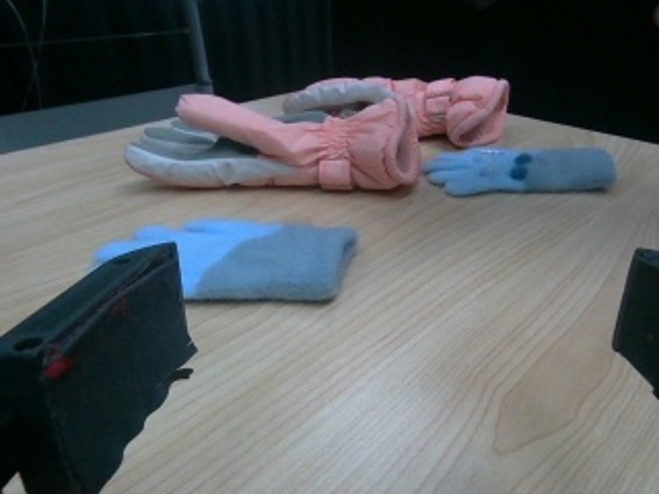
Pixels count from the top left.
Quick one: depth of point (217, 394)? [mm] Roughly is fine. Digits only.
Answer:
170
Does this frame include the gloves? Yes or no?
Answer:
Yes
